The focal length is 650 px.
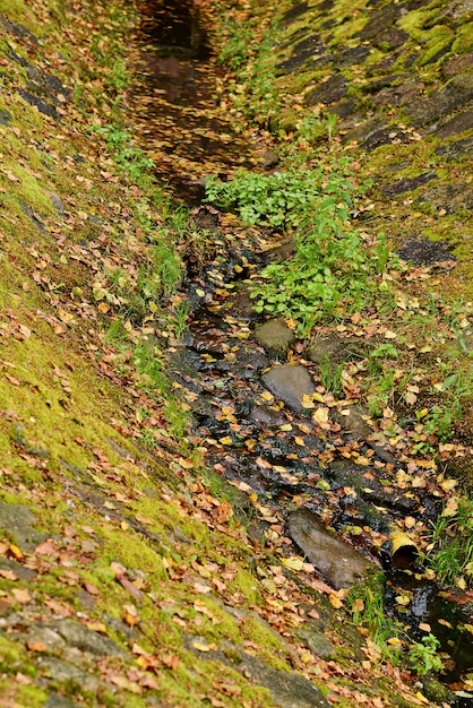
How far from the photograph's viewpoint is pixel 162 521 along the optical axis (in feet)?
11.7

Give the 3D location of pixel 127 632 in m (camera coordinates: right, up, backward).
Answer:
(-0.42, -1.08, -2.51)

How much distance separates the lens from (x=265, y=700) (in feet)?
9.24

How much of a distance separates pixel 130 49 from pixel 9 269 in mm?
9286

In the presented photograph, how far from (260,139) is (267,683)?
8.49 meters

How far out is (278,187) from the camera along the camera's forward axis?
8.36 m

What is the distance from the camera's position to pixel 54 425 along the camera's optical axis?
3.57 meters

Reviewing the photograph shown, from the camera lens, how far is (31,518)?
2.73 metres

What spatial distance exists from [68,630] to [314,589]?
2343mm

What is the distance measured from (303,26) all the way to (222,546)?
36.4 feet

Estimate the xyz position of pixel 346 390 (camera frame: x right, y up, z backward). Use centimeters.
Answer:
(100, -33, -593)

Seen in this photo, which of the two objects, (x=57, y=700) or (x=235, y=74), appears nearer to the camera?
(x=57, y=700)

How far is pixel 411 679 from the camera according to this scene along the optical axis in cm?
396

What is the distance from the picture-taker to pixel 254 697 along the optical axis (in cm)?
279

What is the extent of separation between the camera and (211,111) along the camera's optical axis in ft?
35.4

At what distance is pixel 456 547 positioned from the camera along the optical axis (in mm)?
4703

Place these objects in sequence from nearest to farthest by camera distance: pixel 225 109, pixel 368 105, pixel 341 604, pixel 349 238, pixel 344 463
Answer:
pixel 341 604, pixel 344 463, pixel 349 238, pixel 368 105, pixel 225 109

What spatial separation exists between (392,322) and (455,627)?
9.37 feet

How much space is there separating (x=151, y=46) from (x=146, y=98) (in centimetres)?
297

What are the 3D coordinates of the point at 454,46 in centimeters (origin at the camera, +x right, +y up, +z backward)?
(307, 434, -920)

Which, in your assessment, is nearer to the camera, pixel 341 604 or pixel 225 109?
pixel 341 604

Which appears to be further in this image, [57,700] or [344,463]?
[344,463]

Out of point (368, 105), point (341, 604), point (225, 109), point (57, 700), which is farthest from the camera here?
point (225, 109)
